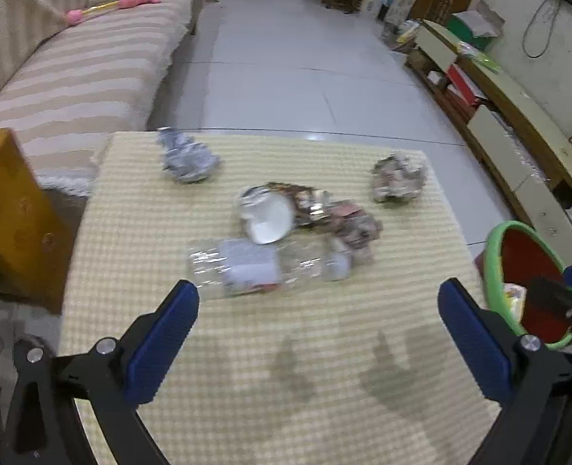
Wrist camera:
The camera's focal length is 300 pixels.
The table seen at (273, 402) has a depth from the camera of 9.8in.
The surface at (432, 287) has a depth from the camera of 13.5in.
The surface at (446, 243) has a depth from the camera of 15.2in.
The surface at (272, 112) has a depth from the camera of 47.0in.
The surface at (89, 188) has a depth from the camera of 15.8in.
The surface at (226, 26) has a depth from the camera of 66.5in.
